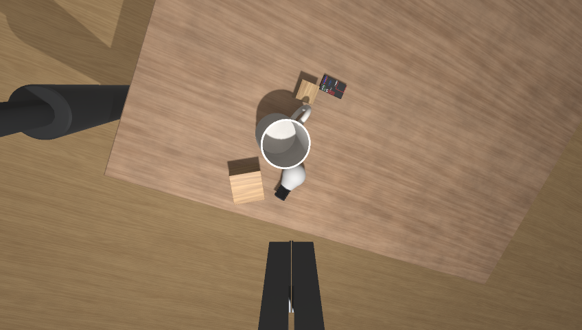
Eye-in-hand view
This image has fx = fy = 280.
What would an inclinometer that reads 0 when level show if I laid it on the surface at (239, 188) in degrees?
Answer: 0
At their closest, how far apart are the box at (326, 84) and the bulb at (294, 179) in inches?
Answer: 6
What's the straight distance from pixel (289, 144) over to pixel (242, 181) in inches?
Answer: 5
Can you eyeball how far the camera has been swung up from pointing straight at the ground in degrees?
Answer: 19
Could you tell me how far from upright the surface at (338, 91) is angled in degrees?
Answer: 89
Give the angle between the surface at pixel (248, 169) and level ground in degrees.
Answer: 89
